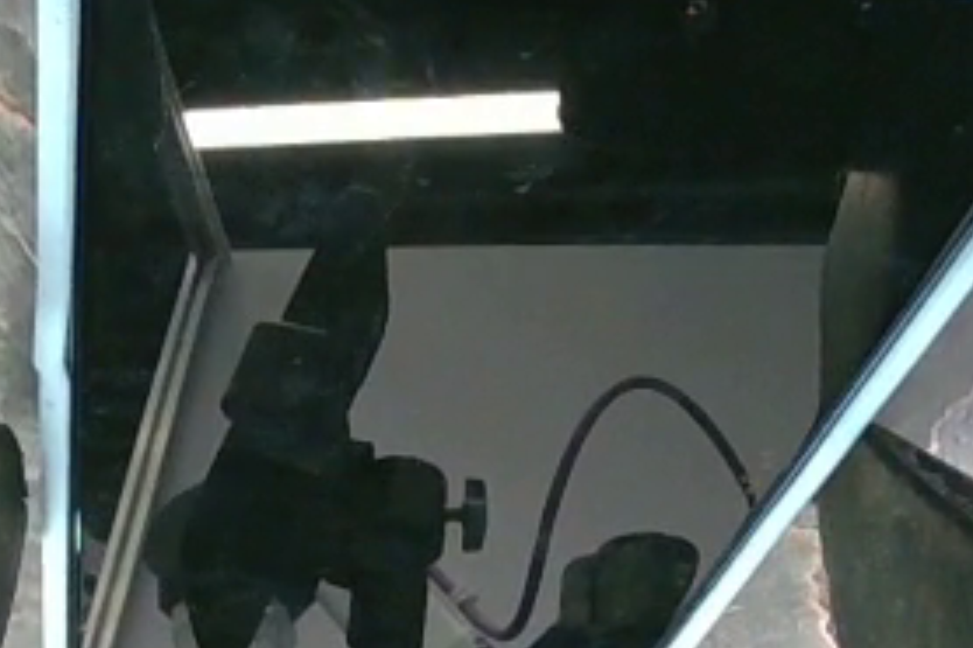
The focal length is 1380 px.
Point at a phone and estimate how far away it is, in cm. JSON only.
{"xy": [519, 285], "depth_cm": 11.8}
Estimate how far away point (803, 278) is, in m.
0.115
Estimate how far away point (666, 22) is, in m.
0.097
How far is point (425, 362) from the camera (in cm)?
12.6
